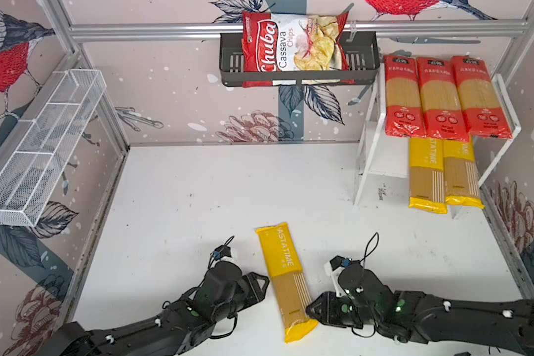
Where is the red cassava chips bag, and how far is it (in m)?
(307, 42), 0.886 m
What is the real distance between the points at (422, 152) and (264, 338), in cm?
62.0
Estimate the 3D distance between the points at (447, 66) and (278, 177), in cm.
56.2
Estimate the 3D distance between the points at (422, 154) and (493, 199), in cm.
36.8
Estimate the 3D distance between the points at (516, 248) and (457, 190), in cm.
33.0
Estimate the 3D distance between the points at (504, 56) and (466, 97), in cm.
30.8
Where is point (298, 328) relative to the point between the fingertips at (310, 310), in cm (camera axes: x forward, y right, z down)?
-1.0, -2.9, 3.8
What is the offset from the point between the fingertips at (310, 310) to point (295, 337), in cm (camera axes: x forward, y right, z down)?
-1.4, -3.6, 5.8
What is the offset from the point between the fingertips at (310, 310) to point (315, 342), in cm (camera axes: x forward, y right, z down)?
-0.9, 1.0, 7.0
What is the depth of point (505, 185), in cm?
106.6
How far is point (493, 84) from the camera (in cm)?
88.5
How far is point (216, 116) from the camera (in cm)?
120.6
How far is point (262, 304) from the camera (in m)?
0.877
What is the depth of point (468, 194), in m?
0.863
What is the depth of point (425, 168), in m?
0.927
